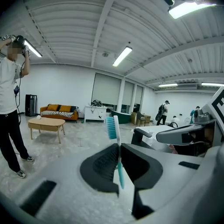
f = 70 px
**Seen from the camera, which is farther off, the surface at (107, 112) or the surface at (112, 55)?
[A] the surface at (107, 112) [B] the surface at (112, 55)**
A

**Which one is more in the foreground, the surface at (141, 77) or the surface at (147, 68)?
[A] the surface at (141, 77) [B] the surface at (147, 68)**
B

**Are the camera and the surface at (74, 132) less than 0.82 meters apart?
[A] No [B] Yes**
A

**Tell me the distance from the camera to the surface at (174, 84).
[A] 4.4 meters [B] 2.6 meters**
B

